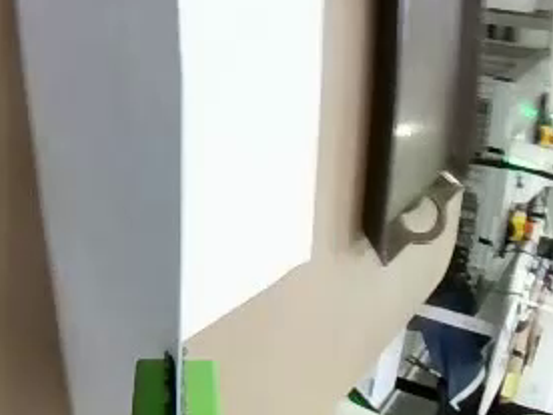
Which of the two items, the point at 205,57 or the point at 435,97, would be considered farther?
the point at 435,97

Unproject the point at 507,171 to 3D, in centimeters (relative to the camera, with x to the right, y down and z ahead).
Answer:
(71.5, -10.3, 215.0)

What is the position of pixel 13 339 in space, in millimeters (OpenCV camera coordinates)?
(-111, 58, 292)

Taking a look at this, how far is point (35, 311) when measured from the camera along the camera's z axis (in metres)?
0.301

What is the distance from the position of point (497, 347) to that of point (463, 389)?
16.18 inches

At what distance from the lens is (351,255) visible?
631mm

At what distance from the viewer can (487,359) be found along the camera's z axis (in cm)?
257.3

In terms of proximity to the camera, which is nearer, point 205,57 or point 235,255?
point 205,57

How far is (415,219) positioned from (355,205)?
143 millimetres

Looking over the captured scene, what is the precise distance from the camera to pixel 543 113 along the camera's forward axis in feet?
7.601

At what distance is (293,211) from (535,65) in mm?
1997

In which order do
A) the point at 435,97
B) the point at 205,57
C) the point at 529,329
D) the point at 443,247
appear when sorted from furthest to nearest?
1. the point at 529,329
2. the point at 443,247
3. the point at 435,97
4. the point at 205,57

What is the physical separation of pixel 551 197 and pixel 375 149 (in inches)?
75.31

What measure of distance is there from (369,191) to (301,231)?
11.4 centimetres

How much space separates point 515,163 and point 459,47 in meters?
1.439

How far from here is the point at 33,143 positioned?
0.899 ft

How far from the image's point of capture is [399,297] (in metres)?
0.803

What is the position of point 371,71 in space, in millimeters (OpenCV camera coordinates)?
(80, -110, 583)

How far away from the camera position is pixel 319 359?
0.625 m

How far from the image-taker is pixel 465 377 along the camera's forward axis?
8.992ft

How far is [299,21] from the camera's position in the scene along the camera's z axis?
1.501 ft

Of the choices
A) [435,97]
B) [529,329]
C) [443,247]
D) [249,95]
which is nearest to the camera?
[249,95]

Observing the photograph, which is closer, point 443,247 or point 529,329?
point 443,247
